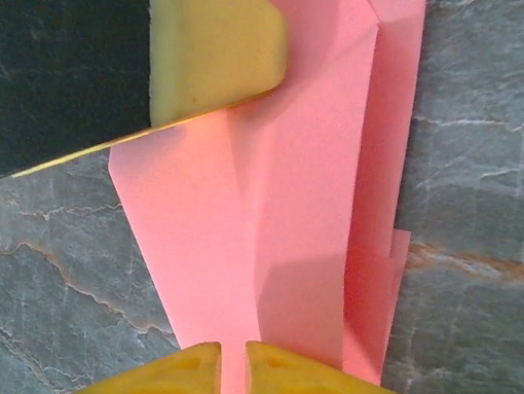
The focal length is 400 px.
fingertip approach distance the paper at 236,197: 0.9 inches
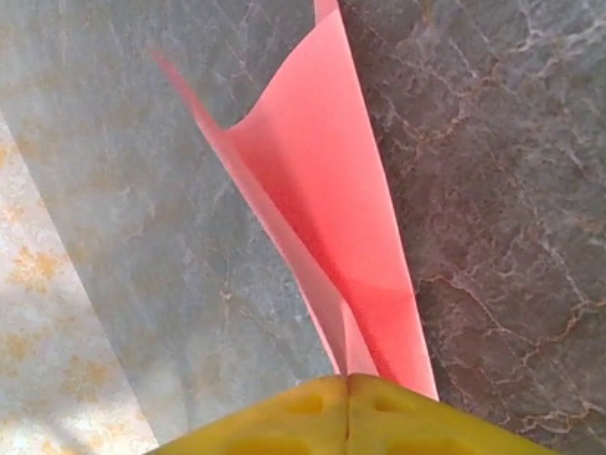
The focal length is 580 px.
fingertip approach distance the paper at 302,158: 2.3 inches
